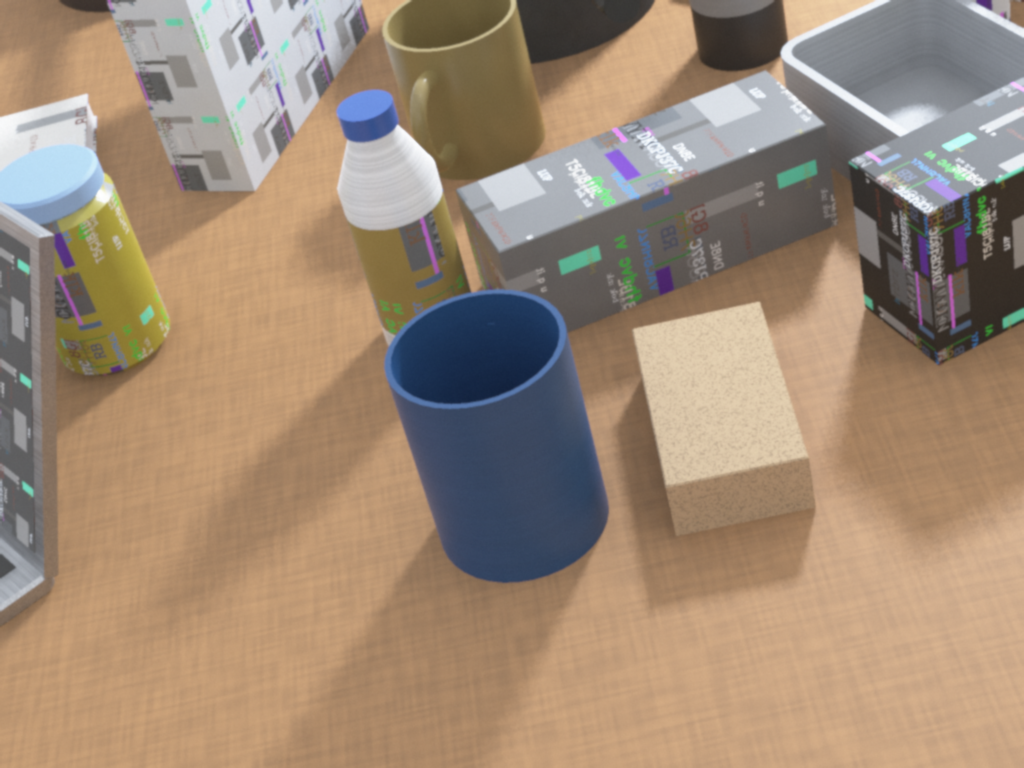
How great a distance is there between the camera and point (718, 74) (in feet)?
3.86

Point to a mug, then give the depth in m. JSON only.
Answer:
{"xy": [466, 84], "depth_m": 1.099}

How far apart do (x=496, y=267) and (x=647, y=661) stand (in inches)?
10.40

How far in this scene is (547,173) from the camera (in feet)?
3.28

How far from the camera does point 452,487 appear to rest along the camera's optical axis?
0.83 m

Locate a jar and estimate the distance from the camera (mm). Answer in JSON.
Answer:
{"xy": [89, 260], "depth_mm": 1007}

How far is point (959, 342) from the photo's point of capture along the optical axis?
0.91m

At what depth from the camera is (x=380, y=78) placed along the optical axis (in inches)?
50.00

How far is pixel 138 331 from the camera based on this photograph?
3.434 ft

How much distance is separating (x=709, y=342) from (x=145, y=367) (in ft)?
1.14

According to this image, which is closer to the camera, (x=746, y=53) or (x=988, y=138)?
(x=988, y=138)

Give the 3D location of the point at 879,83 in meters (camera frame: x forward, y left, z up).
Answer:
(1.119, -0.229, 0.187)

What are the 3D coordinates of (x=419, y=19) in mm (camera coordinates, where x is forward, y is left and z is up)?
(1152, 59, 234)

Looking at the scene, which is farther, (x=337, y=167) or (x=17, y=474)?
(x=337, y=167)

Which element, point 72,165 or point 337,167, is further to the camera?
point 337,167

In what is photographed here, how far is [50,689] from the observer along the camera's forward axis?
2.853ft

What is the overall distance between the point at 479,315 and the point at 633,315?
0.16 metres

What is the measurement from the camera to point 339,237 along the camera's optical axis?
1123mm

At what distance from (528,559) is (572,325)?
189 millimetres
